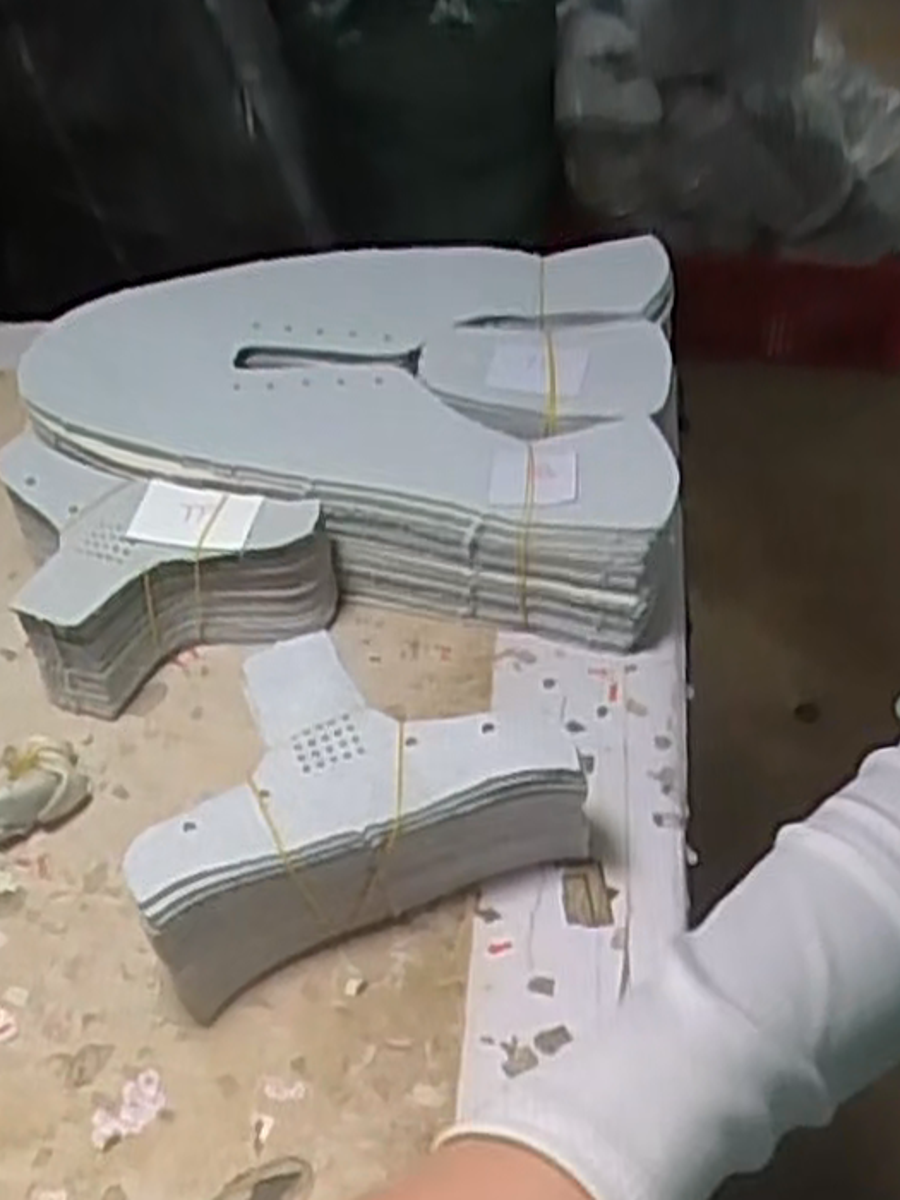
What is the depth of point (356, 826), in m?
0.36
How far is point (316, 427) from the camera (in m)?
0.51
